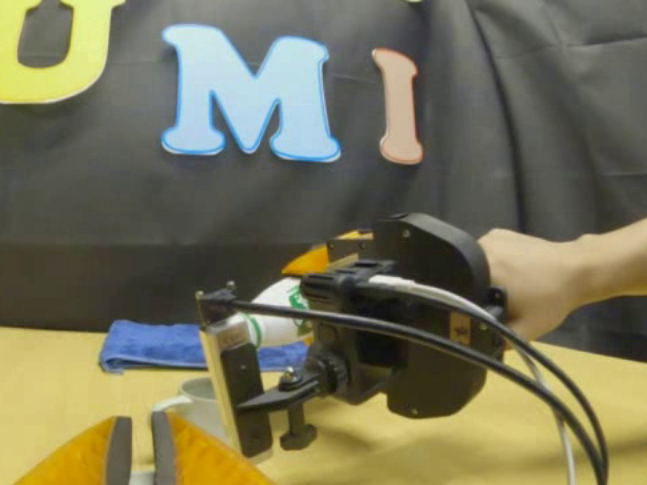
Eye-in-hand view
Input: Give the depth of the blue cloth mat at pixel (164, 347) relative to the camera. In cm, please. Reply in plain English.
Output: The distance from the camera to the blue cloth mat at pixel (164, 347) is 58.9 centimetres.
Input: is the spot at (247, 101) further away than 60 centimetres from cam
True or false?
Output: true
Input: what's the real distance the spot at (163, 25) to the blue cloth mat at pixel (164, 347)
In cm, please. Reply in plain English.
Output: From the spot at (163, 25) to the blue cloth mat at pixel (164, 347) it is 72.2 centimetres.
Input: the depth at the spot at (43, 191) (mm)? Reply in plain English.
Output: The spot at (43, 191) has a depth from the camera of 633 millimetres.
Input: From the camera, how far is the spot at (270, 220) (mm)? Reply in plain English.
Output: The spot at (270, 220) is at a depth of 845 millimetres.
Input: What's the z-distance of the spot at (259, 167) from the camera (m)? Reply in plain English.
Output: Along the camera's viewing axis, the spot at (259, 167) is 0.833 metres out.
